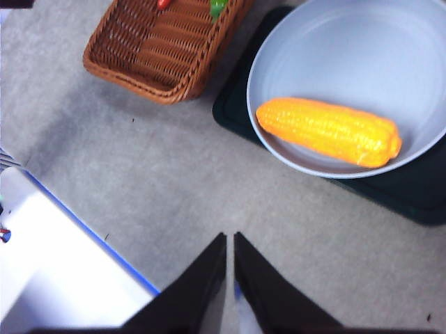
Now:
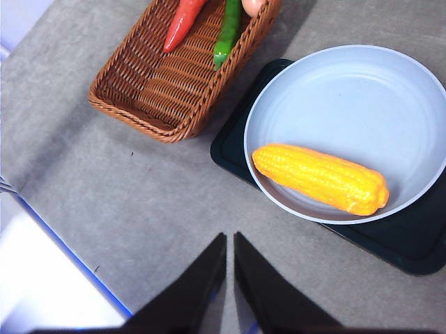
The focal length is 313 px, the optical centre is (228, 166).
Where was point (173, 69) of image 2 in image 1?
[169, 27]
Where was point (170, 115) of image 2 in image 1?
[169, 76]
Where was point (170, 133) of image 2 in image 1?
[169, 93]
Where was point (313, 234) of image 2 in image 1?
[321, 190]
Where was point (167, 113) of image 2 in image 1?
[166, 74]
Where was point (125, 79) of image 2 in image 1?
[119, 41]
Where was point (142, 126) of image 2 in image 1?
[140, 88]
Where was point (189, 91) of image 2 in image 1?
[187, 49]
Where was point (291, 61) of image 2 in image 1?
[293, 8]
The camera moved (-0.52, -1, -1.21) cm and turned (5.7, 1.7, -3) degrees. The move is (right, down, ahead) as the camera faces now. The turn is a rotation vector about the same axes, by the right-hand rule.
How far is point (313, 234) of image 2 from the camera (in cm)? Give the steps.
Same point in image 1: (321, 190)
Lens distortion: small
Without the rotation = (321, 190) rotated by (-5.7, -1.7, 3) degrees = (310, 226)
Shift in y = 226 − 234 = -8 px, too small to triangulate
Depth by eye ≈ 31.8 cm
